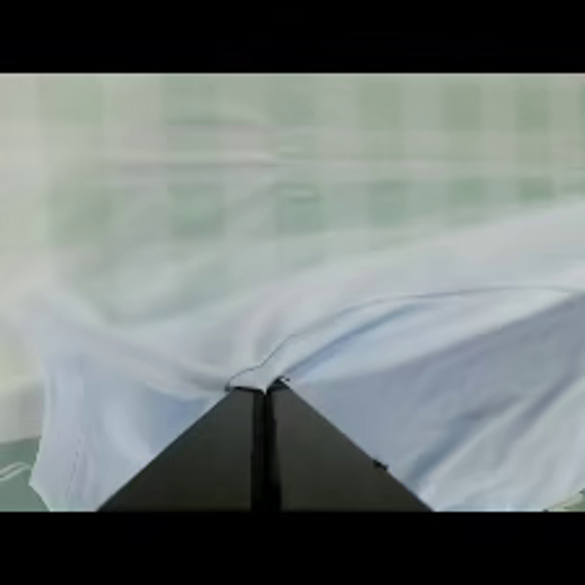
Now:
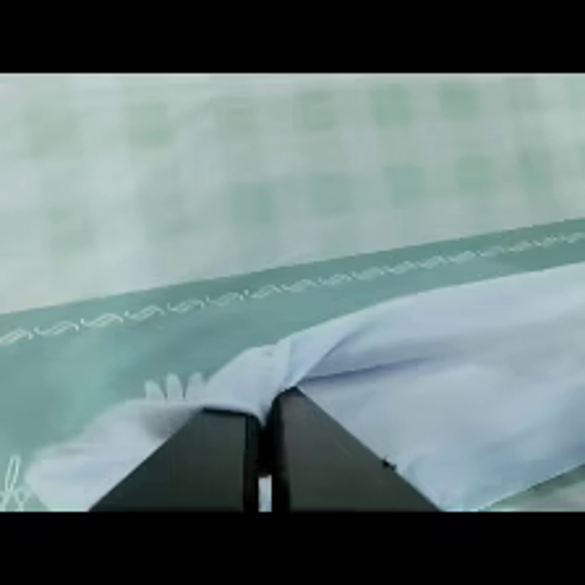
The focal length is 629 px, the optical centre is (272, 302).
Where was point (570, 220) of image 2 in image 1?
out of view
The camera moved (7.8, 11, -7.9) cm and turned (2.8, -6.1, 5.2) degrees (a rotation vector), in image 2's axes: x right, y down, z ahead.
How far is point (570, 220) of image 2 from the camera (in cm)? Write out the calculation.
Same point in image 1: out of view, so can't triangulate
Depth by eye ≈ 63.4 cm
